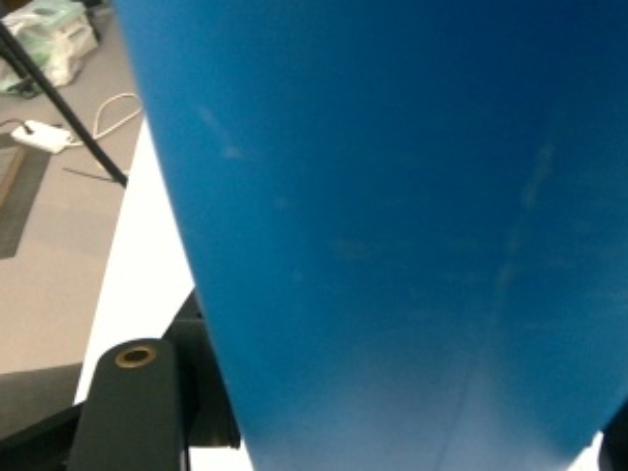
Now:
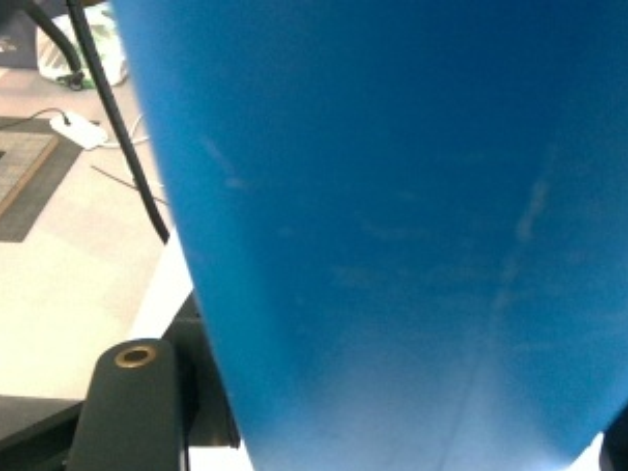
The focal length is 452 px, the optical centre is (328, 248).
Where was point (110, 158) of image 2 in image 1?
[81, 157]
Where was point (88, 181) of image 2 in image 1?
[64, 184]
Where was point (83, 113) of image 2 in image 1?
[43, 118]
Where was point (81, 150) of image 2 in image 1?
[50, 155]
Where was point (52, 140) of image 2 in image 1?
[19, 151]
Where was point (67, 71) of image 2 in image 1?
[15, 80]
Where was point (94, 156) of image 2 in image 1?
[64, 159]
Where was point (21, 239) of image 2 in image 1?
[13, 254]
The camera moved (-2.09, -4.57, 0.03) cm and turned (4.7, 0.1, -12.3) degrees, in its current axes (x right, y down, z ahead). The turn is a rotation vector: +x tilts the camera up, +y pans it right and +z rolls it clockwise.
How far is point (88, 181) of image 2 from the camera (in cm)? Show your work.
Match in image 1: (64, 184)
Lens distortion: small
With the camera's turn undone = (64, 184) rotated by (-4.7, -0.1, 12.3) degrees = (82, 167)
Shift in y = 167 - 181 = -14 px
Pixels from centre = 167 - 248 = -81 px
Depth = (focal length * move down - pixels from centre * move ahead) / shift = (452 * (-4.57) - (-81) * 0.03) / (-14) = (-2065.64 - (-2.43)) / (-14) = -2063.21 / (-14) = 147.4 cm
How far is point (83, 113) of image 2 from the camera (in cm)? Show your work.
Match in image 1: (43, 118)
Lens distortion: small
With the camera's turn undone = (43, 118) rotated by (-4.7, -0.1, 12.3) degrees = (79, 101)
Shift in y = 101 - 113 = -12 px
Pixels from centre = 101 - 248 = -147 px
Depth = (focal length * move down - pixels from centre * move ahead) / shift = (452 * (-4.57) - (-147) * 0.03) / (-12) = (-2065.64 - (-4.41)) / (-12) = -2061.23 / (-12) = 171.8 cm
